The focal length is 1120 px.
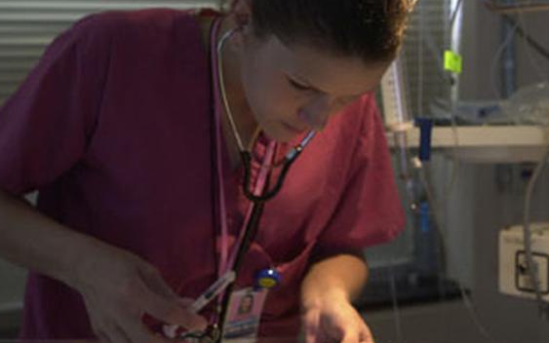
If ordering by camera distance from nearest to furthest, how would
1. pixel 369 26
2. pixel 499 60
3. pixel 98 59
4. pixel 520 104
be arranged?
pixel 369 26
pixel 98 59
pixel 520 104
pixel 499 60

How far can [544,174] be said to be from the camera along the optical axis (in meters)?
3.24

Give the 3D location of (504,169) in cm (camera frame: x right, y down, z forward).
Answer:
(69, -1, 333)

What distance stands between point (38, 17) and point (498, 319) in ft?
5.23

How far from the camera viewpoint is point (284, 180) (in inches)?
69.9

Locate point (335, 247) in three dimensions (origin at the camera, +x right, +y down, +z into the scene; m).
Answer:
(0.11, 0.13, 1.92)

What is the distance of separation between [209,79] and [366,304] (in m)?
1.52

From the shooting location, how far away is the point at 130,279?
1.46 metres

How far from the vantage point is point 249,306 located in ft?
5.82

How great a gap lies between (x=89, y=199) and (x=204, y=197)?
179 mm

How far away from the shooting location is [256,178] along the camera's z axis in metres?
1.74

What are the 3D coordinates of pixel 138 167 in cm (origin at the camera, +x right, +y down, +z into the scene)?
(-21, -1, 174)

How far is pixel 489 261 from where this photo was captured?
3351 mm

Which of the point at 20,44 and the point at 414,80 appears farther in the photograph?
the point at 414,80

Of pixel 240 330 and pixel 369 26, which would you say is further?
pixel 240 330

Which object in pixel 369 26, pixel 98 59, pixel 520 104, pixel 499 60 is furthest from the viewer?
pixel 499 60

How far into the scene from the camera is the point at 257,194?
5.67ft

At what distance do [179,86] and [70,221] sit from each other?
0.91 ft

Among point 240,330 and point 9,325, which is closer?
point 240,330

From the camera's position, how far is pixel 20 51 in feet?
9.18

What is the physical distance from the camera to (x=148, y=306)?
4.83 feet

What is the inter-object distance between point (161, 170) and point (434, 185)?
1753 mm

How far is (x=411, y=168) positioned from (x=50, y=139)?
126 centimetres
